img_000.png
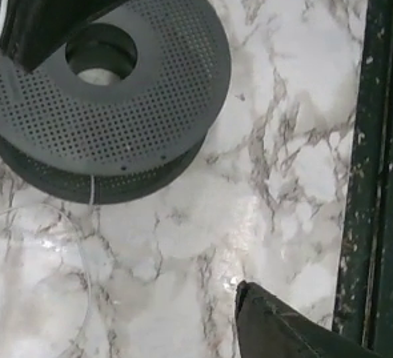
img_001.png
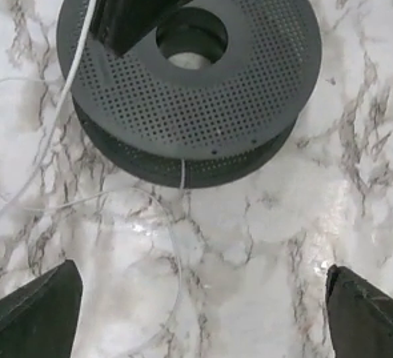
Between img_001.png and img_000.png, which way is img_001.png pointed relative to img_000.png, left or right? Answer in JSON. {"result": "left"}
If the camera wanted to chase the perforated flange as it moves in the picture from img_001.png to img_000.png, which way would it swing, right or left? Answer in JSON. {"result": "left"}
